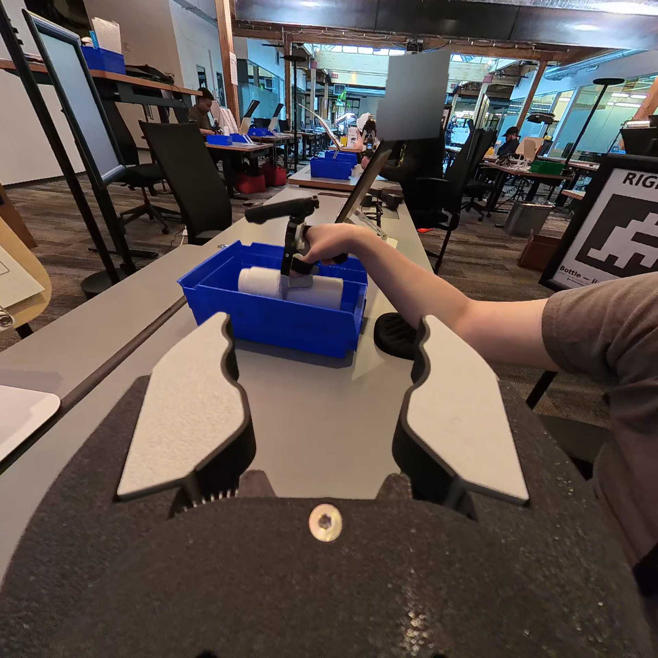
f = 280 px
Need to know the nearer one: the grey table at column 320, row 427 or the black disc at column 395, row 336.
The grey table is closest.

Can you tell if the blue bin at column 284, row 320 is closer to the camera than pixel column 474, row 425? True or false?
False.

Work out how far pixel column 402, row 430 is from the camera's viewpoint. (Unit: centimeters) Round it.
I'd say 7 cm.

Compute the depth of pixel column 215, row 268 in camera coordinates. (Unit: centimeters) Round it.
I'd say 53 cm.

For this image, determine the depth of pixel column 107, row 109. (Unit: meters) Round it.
Roughly 2.35 m from the viewpoint.

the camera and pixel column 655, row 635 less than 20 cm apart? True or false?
False.

